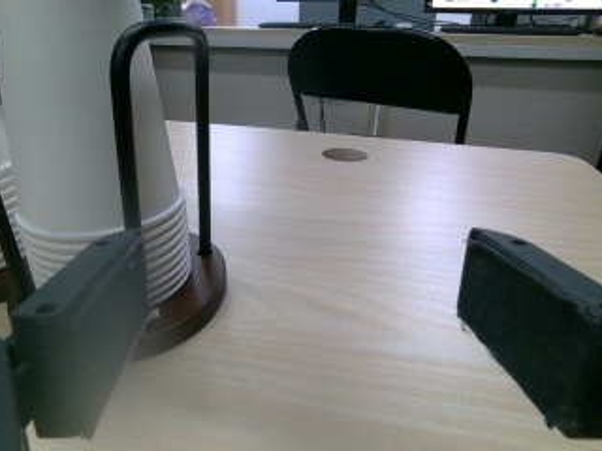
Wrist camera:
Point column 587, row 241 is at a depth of 29 centimeters.
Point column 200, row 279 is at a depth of 21 centimeters.
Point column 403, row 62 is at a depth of 90 centimeters.
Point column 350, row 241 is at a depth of 28 centimeters.
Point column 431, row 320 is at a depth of 21 centimeters.
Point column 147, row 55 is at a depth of 16 centimeters.
